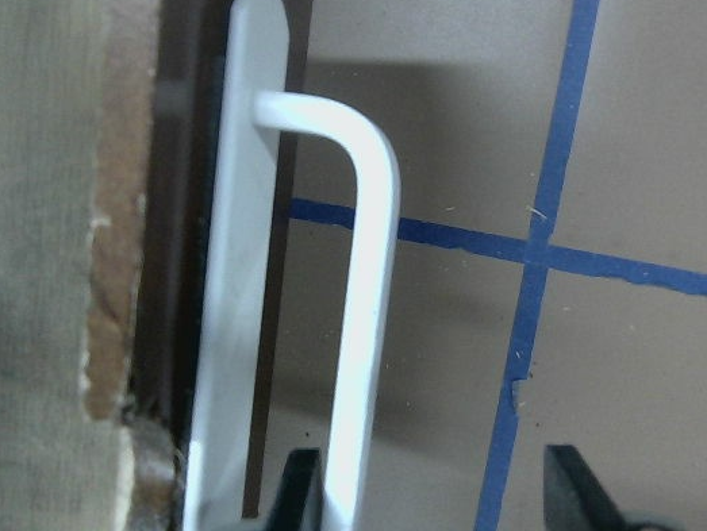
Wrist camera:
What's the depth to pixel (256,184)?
approx. 14.8 cm
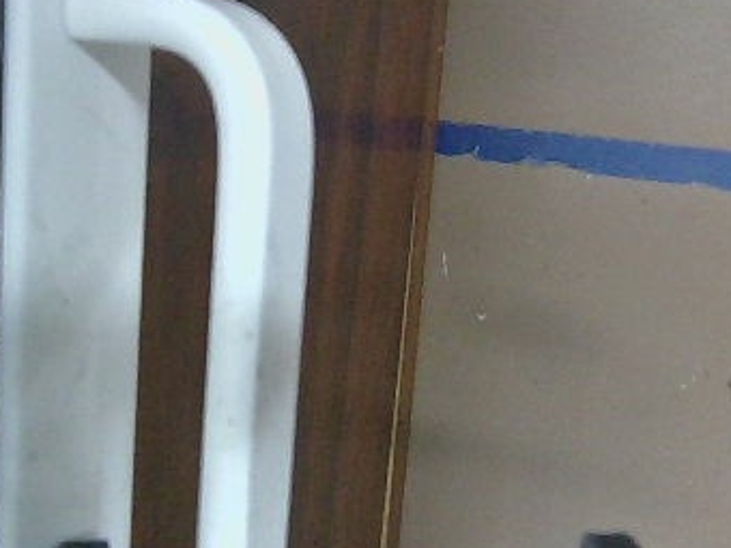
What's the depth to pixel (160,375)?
approx. 16.8 cm
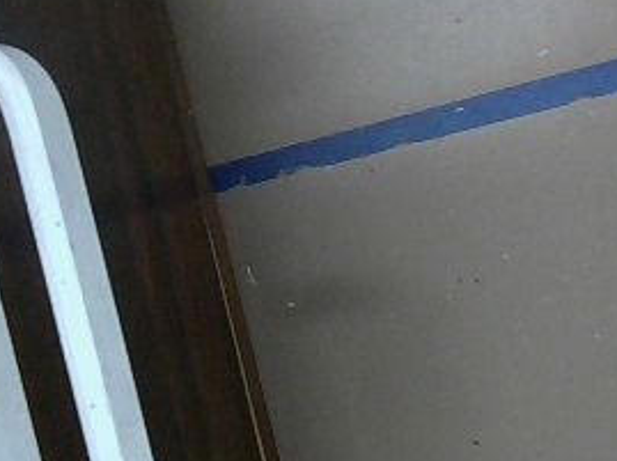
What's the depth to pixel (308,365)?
approx. 36.8 cm
